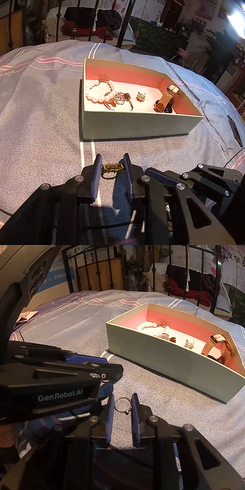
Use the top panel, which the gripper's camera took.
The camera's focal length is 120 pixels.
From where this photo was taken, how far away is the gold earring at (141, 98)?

22.8 cm

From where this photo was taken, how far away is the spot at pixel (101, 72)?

22.1 cm

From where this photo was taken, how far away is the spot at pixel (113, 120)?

12.0 cm

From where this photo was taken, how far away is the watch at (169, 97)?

19.2 cm

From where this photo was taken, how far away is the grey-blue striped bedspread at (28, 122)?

12.2 cm

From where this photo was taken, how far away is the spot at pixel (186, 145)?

18.4 cm

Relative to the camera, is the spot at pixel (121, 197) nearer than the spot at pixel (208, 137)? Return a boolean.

true

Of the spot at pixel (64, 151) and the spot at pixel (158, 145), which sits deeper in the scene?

the spot at pixel (158, 145)

